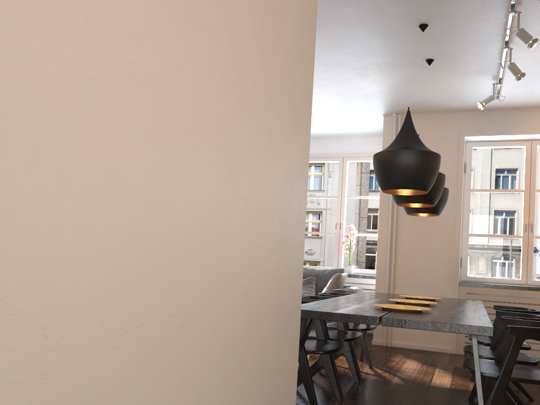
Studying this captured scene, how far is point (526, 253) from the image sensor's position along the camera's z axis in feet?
19.3

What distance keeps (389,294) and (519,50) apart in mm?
2363

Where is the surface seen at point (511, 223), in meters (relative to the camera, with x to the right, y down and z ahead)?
(24.10, 2.07, 51.96)

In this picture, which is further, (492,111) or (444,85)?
(492,111)

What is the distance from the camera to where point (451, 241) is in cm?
597

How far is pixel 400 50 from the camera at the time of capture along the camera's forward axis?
14.9 ft

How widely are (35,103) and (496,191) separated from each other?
6.30 m

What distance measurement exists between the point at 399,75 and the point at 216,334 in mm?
4689

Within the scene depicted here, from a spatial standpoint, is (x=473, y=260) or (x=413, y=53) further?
(x=473, y=260)

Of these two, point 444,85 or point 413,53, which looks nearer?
point 413,53

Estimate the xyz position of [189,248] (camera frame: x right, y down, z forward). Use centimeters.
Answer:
(-12, 7, 77)

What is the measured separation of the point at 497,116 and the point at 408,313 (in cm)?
382

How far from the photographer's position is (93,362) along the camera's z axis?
1.87 feet

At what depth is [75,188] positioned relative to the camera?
0.55 m

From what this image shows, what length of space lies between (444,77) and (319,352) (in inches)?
126

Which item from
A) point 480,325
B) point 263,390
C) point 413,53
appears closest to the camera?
point 263,390

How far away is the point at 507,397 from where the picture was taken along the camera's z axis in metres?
3.08

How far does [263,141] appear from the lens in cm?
104

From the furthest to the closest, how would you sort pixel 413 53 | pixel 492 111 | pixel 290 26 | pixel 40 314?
pixel 492 111
pixel 413 53
pixel 290 26
pixel 40 314

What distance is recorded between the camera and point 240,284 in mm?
942

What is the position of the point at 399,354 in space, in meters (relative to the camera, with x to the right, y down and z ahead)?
(1.40, 1.65, 5.56)

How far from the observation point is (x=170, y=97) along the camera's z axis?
72 centimetres

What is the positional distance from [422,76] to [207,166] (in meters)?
4.71
